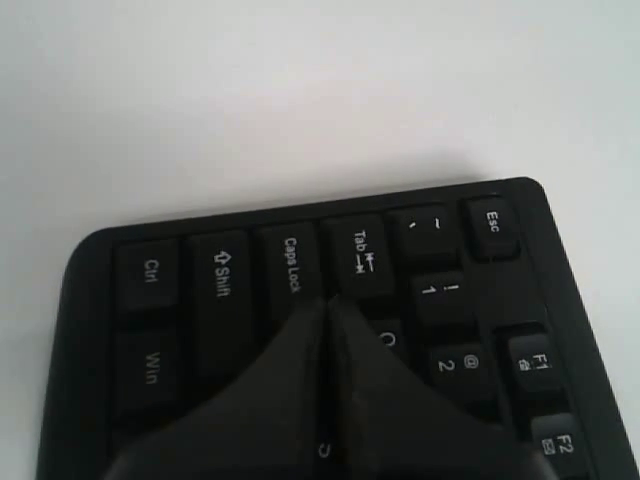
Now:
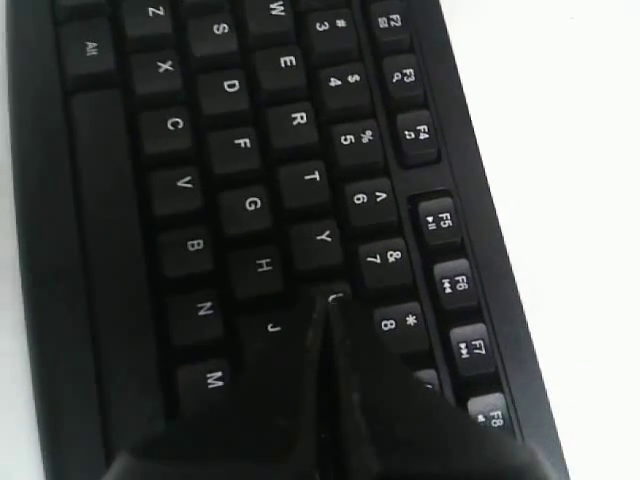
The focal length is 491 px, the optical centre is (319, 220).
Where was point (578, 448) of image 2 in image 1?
out of view
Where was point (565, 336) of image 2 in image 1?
out of view
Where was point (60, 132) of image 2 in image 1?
out of view
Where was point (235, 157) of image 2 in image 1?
out of view
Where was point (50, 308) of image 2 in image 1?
out of view
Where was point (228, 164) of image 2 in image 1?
out of view
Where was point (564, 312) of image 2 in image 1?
out of view
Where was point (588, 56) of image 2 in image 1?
out of view
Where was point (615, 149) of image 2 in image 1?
out of view
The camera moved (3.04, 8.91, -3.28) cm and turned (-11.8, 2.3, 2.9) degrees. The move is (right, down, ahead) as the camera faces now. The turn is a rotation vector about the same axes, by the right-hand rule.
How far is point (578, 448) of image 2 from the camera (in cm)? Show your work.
Match in image 1: out of view, so can't triangulate
Depth by eye ~ 15.4 cm
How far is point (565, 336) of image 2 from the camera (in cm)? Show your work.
Match in image 1: out of view, so can't triangulate
Depth by eye ~ 16.0 cm
